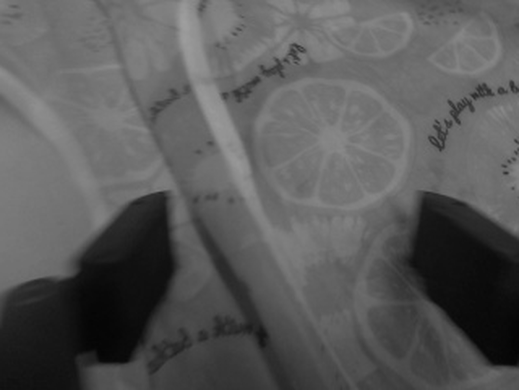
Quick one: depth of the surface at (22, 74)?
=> About 5 inches
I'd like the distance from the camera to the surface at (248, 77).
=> About 5 inches
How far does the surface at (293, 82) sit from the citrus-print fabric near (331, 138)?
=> About 1 inch
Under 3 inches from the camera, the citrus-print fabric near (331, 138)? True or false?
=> False
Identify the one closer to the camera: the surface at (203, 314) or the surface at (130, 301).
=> The surface at (130, 301)
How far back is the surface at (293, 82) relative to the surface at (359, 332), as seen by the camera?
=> About 1 inch
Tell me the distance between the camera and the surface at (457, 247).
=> About 3 inches
